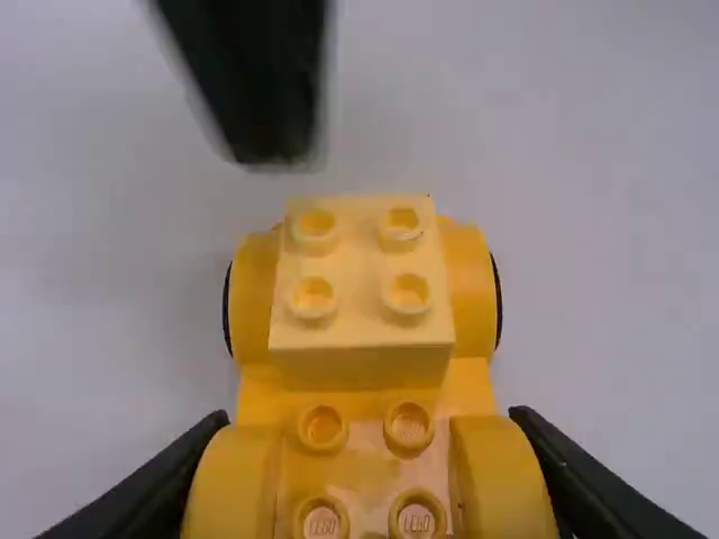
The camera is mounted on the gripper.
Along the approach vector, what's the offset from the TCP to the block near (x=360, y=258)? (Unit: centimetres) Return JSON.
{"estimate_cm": 0.7}
